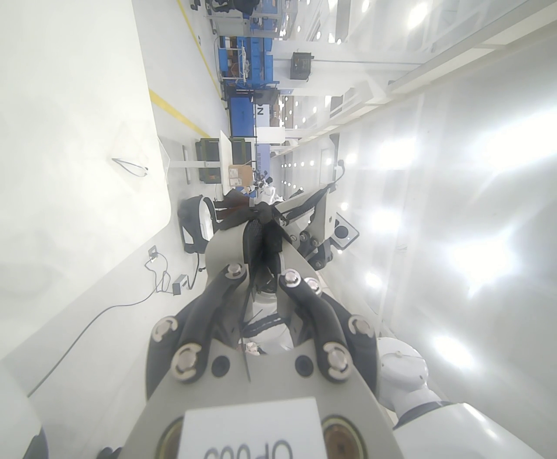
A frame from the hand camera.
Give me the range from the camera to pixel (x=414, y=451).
Its depth is about 0.28 metres.
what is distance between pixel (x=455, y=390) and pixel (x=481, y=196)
Around 3.67 metres.
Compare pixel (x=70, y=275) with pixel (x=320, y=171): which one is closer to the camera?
Pixel (x=70, y=275).
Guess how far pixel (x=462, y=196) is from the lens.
Somewhere near 3.43 metres.
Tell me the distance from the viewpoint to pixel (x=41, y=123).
0.21 metres from the camera.
